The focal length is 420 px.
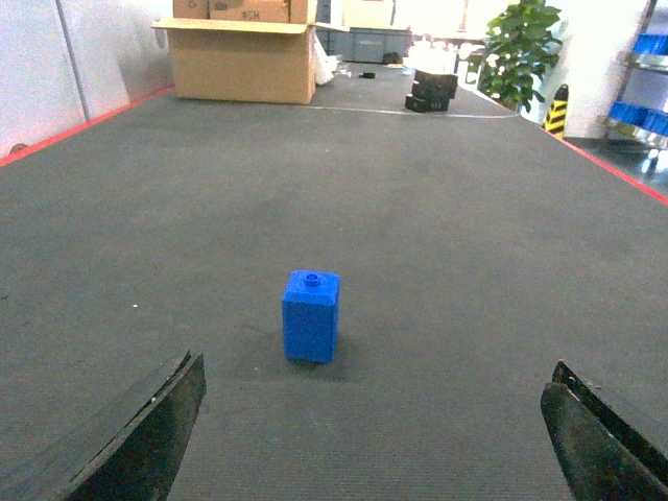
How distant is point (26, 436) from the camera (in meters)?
0.311

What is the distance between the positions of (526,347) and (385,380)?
155 mm

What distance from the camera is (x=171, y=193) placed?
0.727m

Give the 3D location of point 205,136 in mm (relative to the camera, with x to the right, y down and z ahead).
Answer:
(-346, -314, 1055)

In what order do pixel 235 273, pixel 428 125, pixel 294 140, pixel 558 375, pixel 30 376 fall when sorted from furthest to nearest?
pixel 428 125 > pixel 294 140 > pixel 235 273 > pixel 30 376 > pixel 558 375

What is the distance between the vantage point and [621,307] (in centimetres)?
48.5

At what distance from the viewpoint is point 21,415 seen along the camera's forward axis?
32.6cm

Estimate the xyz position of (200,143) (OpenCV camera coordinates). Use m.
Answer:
(-0.337, -0.279, 0.998)

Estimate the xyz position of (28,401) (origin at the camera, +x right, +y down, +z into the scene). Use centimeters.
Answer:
(-25.3, 11.4, 33.8)

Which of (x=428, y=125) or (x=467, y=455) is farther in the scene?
(x=428, y=125)

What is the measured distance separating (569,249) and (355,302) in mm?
349

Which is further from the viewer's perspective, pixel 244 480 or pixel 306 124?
pixel 306 124

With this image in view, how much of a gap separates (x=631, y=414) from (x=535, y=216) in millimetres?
703

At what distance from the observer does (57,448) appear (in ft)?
0.226

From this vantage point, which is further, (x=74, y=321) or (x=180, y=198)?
(x=180, y=198)

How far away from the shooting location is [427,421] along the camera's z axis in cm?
33.7

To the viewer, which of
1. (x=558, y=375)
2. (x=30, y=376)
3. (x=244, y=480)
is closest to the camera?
(x=558, y=375)

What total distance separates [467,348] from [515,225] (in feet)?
1.107

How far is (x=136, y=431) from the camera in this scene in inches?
2.89

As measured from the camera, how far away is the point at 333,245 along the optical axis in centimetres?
58.9

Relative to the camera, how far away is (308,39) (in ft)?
4.480

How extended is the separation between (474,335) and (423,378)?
0.088m

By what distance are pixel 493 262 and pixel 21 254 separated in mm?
615
